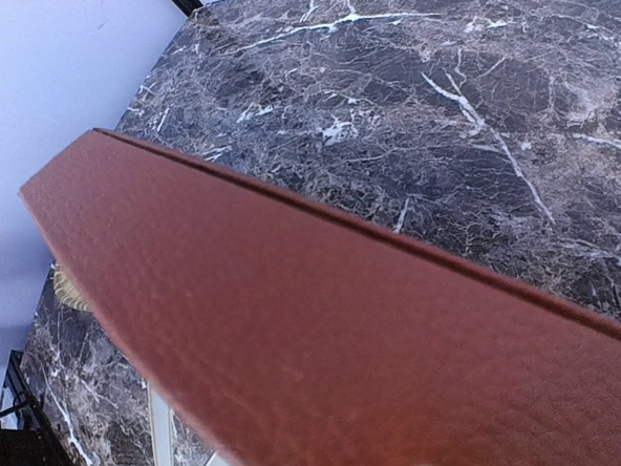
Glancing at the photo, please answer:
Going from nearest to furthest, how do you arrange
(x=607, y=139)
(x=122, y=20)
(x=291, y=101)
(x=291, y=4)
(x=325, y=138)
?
(x=607, y=139)
(x=325, y=138)
(x=291, y=101)
(x=291, y=4)
(x=122, y=20)

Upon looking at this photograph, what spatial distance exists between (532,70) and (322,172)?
20.4 centimetres

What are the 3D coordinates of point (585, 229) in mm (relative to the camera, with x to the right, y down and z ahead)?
(183, -2, 191)

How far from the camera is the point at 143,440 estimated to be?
0.250ft

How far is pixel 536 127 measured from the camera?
22.7 cm

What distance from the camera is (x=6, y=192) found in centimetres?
41.2

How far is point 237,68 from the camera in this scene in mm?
406

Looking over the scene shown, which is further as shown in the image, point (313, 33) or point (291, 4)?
point (291, 4)

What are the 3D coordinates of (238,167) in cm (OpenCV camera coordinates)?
(-7.0, -6.4, 34.1)

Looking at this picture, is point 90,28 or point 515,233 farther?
point 90,28

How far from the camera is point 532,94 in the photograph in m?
0.24

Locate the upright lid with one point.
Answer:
[297, 325]

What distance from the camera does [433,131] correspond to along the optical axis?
264 mm

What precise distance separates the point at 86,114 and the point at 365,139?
48.3cm

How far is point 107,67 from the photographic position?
50.2 cm

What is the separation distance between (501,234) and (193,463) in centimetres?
30.1

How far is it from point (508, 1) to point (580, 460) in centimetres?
38.7

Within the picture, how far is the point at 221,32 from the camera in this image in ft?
1.52
